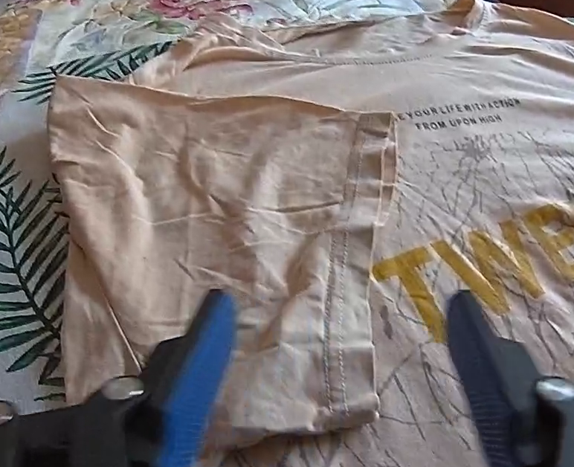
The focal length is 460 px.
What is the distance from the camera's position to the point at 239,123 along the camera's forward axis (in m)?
0.26

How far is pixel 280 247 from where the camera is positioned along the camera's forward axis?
20.3cm

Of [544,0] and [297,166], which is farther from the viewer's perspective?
[544,0]

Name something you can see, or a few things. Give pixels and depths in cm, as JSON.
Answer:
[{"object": "beige T-shirt", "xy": [537, 209], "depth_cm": 21.1}, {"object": "floral bedspread", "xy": [1, 282], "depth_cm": 19.2}]

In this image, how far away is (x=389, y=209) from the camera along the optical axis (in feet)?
0.72

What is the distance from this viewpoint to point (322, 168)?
23.4cm

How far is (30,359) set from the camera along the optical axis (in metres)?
0.17

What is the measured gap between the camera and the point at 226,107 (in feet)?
0.85

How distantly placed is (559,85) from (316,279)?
0.25 m

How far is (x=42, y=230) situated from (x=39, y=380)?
0.08 m

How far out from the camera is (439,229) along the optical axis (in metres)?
0.21

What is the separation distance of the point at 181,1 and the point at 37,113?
903 millimetres

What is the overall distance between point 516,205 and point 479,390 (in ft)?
0.52

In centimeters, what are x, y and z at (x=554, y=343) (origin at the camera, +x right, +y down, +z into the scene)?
(11.0, 4.9, 16.6)

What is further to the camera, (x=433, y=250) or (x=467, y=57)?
(x=467, y=57)

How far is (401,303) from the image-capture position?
0.606 ft

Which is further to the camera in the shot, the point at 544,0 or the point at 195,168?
the point at 544,0

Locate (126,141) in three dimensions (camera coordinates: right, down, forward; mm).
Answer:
(-90, -49, 241)
